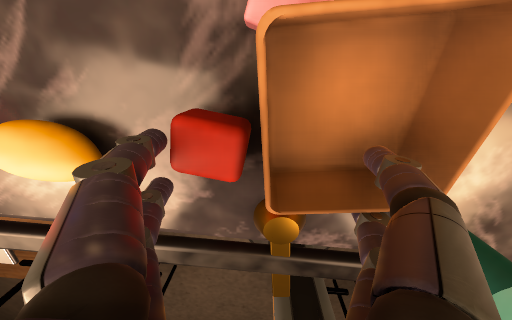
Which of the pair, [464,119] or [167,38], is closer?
[464,119]

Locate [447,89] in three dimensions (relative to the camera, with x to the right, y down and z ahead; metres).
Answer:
(0.119, -0.044, 0.112)

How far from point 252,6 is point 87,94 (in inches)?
6.12

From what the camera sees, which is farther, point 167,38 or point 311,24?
point 167,38

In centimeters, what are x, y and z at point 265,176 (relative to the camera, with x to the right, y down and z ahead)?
(0.6, 1.0, 11.4)

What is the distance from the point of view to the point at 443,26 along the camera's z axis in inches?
4.33

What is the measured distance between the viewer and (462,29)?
10.2cm

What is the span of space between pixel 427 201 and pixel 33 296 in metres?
0.115

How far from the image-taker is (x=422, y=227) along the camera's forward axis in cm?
5.6

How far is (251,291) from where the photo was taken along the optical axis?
1.706 metres

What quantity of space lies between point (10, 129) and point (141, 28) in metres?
0.127

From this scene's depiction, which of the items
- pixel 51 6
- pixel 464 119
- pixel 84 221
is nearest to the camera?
pixel 84 221

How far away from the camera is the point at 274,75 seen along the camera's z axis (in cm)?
12.8

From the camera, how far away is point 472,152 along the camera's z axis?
0.101 meters

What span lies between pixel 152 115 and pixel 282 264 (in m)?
0.215

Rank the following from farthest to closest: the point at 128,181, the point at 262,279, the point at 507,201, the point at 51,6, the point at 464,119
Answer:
the point at 262,279, the point at 507,201, the point at 51,6, the point at 464,119, the point at 128,181

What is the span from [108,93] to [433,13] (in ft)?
0.779

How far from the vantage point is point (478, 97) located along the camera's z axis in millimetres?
96

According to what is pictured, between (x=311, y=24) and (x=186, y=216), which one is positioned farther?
(x=186, y=216)

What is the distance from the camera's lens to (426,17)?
0.108 metres

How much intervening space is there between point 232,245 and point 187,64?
19.7cm

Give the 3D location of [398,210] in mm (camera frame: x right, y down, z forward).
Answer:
(56, 20, 72)

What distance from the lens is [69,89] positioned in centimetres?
15.6
